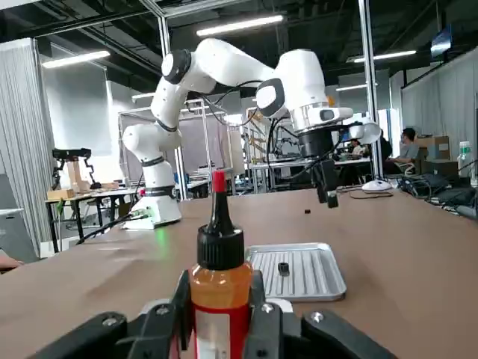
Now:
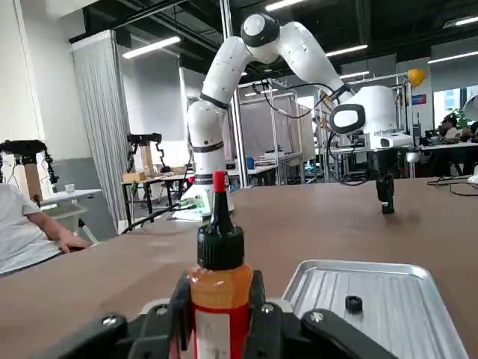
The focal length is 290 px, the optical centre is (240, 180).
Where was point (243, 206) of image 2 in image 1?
[188, 215]
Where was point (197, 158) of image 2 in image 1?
[147, 173]
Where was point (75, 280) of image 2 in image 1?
[49, 282]
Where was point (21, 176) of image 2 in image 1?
out of view
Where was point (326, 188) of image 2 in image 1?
[257, 198]
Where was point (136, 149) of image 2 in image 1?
[62, 165]
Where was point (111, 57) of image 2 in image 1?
[32, 66]
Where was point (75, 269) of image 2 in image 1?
[44, 275]
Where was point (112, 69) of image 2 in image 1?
[33, 79]
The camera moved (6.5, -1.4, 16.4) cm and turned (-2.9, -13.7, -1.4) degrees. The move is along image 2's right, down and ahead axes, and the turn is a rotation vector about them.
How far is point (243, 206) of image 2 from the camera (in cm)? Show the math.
Same point in image 1: (188, 215)
Lens distortion: small
Without the rotation = (188, 215) rotated by (2.9, 13.7, 1.4) degrees = (257, 199)
Shift in x = 257 - 243 = 14 px
Pixels from centre = 257 - 240 = 17 px
Depth = (focal length × move right - pixels from centre × move ahead) / shift = (290 × 6.5 - 17 × 16.4) / 14 = (1885 - 278.8) / 14 = 1606.2 / 14 = 114.7 cm
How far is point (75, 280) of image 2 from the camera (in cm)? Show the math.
Same point in image 1: (49, 282)
Lens distortion: small
Without the rotation = (49, 282) rotated by (2.9, 13.7, 1.4) degrees = (136, 252)
Shift in x = 136 - 75 = 61 px
Pixels from centre = 136 - 240 = -104 px
Depth = (focal length × move right - pixels from centre × move ahead) / shift = (290 × 6.5 - (-104) × 16.4) / 61 = (1885 - (-1705.6)) / 61 = 3590.6 / 61 = 58.9 cm
